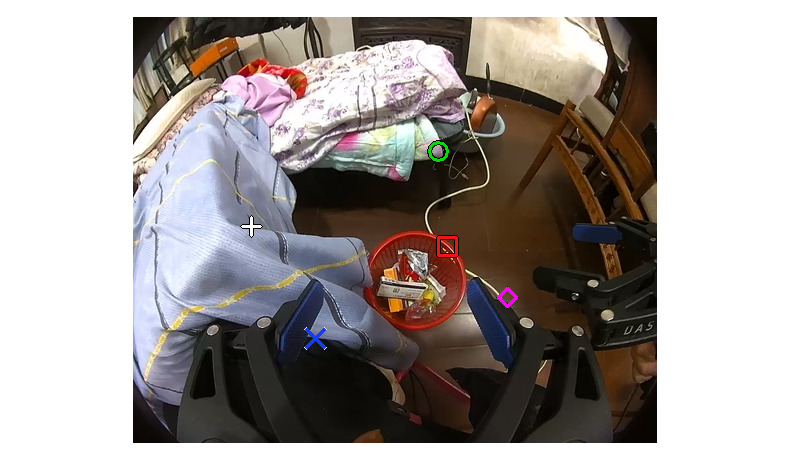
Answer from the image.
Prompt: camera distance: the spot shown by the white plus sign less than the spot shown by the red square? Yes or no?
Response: Yes.

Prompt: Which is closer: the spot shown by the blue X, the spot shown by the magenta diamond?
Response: spot shown by the blue X

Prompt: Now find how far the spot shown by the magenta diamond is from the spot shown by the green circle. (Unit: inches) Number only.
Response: 18.8

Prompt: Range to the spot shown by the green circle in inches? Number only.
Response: 16.4

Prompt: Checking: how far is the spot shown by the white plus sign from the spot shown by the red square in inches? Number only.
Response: 14.5

